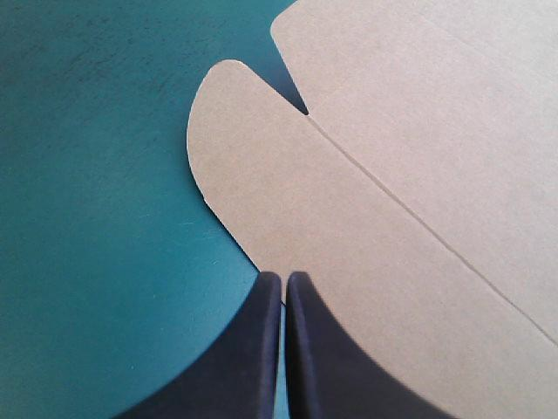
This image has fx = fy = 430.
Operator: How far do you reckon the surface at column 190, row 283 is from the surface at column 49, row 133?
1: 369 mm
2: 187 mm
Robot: 2
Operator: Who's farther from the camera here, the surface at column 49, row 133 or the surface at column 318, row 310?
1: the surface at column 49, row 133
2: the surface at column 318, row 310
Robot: 1
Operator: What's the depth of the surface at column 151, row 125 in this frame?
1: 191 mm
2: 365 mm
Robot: 2
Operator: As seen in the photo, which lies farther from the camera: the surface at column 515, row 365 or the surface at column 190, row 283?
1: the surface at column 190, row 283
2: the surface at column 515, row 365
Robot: 1
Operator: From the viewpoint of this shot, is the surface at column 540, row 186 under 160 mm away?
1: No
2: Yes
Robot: 1
